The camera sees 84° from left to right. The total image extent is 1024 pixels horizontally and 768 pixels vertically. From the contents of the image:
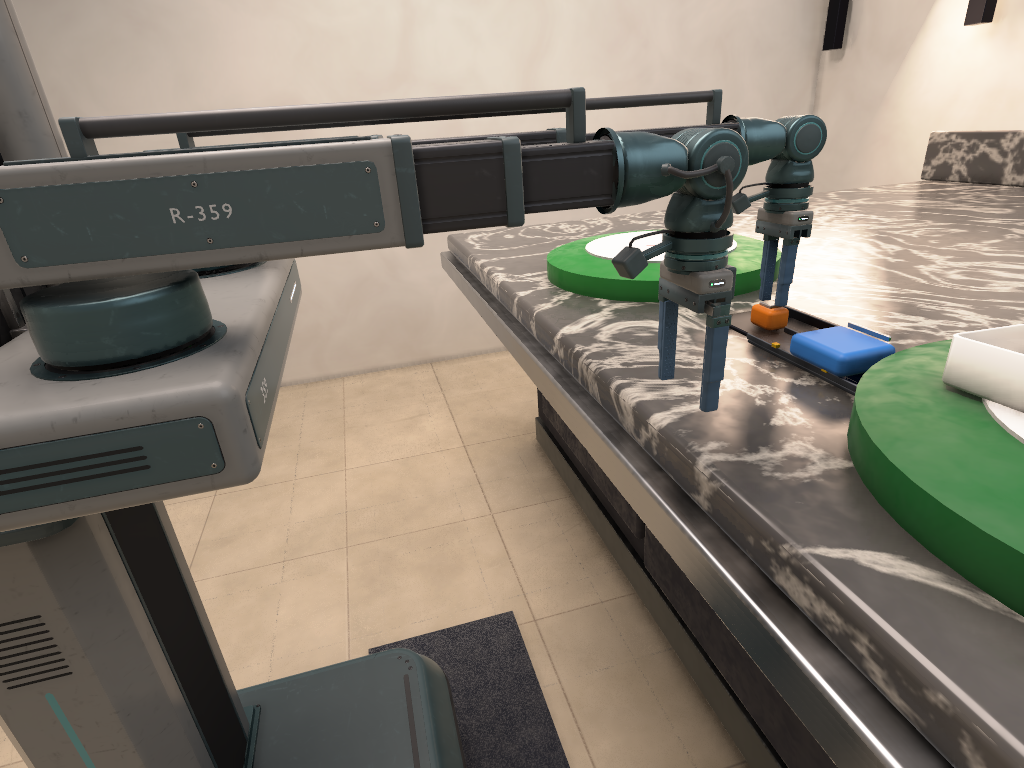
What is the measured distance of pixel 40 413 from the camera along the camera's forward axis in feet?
1.275

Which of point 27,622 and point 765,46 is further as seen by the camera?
point 765,46

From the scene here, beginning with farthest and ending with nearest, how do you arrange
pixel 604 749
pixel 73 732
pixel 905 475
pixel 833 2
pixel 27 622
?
1. pixel 833 2
2. pixel 604 749
3. pixel 73 732
4. pixel 27 622
5. pixel 905 475

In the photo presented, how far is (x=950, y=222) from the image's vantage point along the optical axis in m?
1.674

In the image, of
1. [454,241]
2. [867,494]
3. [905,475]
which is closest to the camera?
[905,475]

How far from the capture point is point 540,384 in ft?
3.492

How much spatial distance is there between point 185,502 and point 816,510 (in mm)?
2303

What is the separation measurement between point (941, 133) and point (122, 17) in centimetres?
350.0

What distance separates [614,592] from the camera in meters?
1.642

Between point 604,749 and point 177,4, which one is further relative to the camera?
point 177,4

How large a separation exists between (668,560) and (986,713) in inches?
38.18

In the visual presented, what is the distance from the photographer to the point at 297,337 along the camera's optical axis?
3088mm

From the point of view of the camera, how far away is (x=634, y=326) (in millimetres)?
1031

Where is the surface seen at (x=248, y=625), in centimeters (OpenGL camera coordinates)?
(-75.1, -68.8, -162.0)

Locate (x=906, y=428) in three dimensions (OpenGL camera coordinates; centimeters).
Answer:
(38.0, -4.3, -54.7)

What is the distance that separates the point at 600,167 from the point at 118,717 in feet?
2.759

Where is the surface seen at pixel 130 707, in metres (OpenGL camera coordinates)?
(-0.473, -0.401, -0.704)

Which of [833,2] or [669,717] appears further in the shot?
[833,2]

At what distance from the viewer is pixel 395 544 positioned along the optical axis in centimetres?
189.7

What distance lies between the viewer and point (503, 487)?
215.4 centimetres

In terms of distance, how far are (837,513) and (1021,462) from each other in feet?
0.481

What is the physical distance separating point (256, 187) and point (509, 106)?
0.721 ft

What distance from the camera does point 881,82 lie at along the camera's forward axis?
2.940m
